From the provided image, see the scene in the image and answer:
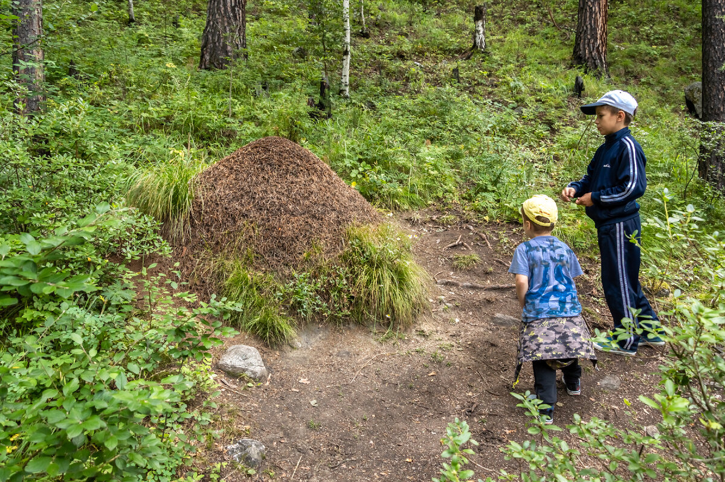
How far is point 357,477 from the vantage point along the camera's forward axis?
2939 millimetres

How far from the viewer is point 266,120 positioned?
6.86 metres

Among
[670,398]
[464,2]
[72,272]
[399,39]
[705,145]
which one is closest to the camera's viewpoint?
[670,398]

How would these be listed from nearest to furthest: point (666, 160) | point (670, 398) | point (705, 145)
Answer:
point (670, 398), point (705, 145), point (666, 160)

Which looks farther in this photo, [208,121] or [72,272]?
[208,121]

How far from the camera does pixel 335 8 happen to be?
860 centimetres

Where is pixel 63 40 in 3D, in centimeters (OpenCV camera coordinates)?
(-536, -359, 793)

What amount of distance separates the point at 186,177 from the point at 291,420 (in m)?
2.89

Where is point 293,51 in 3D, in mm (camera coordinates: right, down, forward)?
(-1712, -4730, 11047)

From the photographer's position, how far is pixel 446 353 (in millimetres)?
4258

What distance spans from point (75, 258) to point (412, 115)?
22.4ft

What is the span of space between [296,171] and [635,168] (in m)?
3.41

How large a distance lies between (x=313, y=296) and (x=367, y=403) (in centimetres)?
119

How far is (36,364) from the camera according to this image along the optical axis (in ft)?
7.07

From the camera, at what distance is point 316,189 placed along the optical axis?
516cm

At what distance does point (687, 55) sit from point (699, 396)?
54.7ft

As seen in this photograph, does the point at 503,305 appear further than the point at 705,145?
No

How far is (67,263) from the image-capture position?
11.6 ft

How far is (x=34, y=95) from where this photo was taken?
5129 mm

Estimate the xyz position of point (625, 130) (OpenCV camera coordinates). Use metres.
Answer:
(2.32, -0.98, 3.91)

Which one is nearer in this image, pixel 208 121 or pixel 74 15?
pixel 208 121

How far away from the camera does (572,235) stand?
5957mm

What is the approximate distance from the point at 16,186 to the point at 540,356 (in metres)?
4.38
